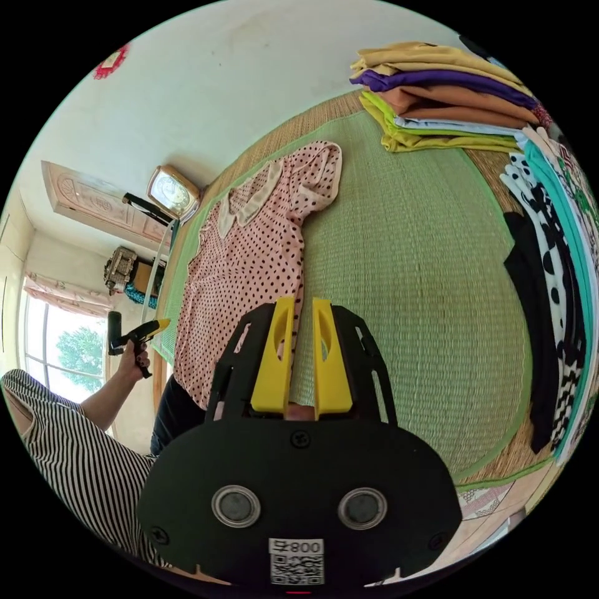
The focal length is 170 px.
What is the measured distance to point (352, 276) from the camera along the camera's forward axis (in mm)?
192

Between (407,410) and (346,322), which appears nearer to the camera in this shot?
(346,322)

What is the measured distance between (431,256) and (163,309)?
1.023 meters

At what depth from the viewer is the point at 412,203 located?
0.540 feet

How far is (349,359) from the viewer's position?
7.6 centimetres

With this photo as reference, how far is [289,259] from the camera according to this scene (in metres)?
0.245

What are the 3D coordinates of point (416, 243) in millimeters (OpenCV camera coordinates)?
(124, -65, 156)

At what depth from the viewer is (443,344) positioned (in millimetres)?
123

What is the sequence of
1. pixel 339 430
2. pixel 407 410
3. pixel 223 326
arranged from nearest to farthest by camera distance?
pixel 339 430 < pixel 407 410 < pixel 223 326

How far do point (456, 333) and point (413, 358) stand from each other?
0.046 m

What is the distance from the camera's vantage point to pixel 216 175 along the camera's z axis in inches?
27.11

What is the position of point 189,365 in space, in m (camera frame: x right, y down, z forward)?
(-0.274, 0.151, 0.365)

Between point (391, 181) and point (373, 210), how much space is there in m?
0.058

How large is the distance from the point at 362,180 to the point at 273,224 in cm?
17.6

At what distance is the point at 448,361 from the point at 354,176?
0.273 m

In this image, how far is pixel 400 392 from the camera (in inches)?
5.27

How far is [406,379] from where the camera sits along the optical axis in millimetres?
134

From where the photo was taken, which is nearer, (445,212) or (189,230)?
(445,212)

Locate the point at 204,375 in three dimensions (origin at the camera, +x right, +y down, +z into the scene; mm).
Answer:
(-207, 153, 325)

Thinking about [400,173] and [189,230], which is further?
[189,230]

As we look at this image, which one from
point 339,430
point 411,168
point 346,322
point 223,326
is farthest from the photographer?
point 223,326

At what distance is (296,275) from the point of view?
23.3 cm

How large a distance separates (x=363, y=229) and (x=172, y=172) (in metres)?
0.982
